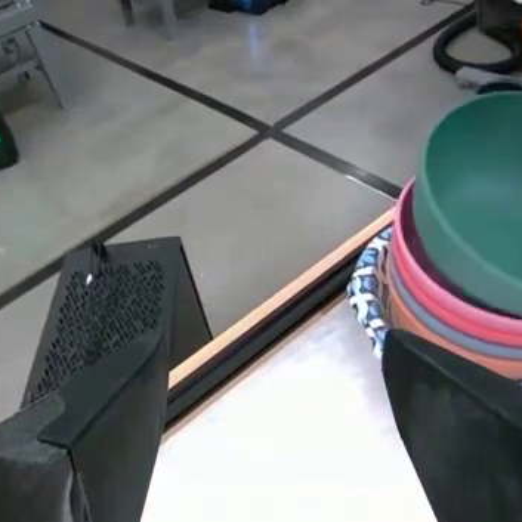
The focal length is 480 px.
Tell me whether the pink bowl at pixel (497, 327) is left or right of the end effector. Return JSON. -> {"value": "right"}
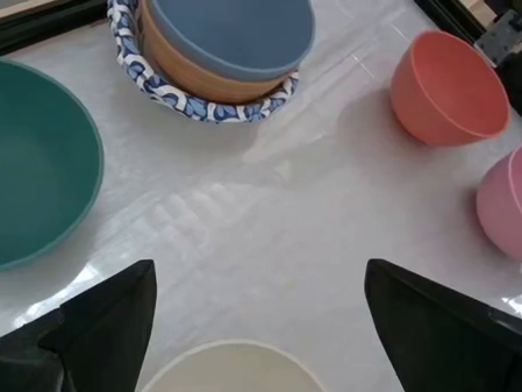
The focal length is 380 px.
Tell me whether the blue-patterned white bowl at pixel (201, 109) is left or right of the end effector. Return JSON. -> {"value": "left"}
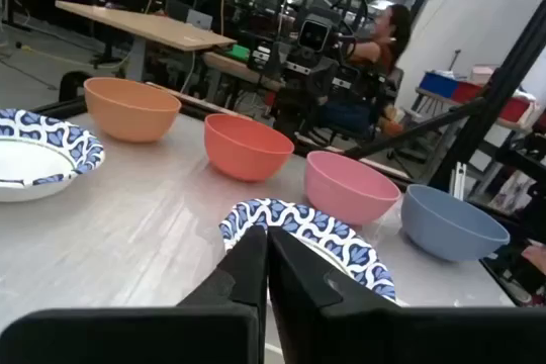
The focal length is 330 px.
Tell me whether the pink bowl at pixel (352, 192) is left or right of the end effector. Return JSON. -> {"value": "right"}
